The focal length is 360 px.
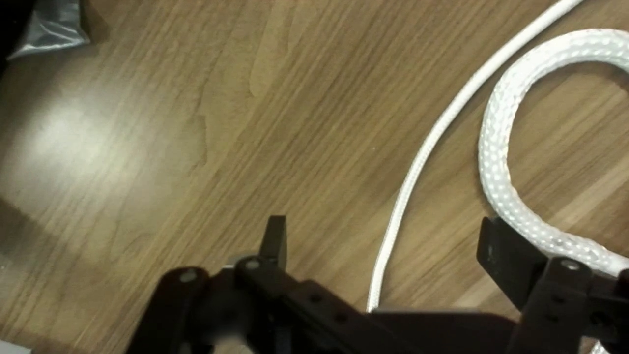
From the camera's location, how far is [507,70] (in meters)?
0.172

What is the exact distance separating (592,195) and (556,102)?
0.056m

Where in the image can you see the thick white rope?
[493, 147]

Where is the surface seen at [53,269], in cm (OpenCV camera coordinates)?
(-16.9, 5.8, 23.3)

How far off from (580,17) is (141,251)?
26.5 centimetres

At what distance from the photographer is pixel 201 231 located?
0.215 metres

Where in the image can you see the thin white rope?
[408,185]

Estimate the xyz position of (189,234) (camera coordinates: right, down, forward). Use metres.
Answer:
(-0.076, 0.033, 0.216)

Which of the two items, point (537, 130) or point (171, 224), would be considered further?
point (171, 224)

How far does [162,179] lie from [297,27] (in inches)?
4.44

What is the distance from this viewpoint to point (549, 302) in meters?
0.090

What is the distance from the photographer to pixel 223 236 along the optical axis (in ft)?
0.704

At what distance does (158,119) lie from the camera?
196 millimetres

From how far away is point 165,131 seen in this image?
19.8 cm

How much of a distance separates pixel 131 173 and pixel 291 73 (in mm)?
109

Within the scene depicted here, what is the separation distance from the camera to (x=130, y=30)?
0.600 ft

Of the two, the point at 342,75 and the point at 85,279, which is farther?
the point at 85,279

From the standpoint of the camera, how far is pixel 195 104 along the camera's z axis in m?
0.192

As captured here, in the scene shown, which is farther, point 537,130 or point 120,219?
point 120,219
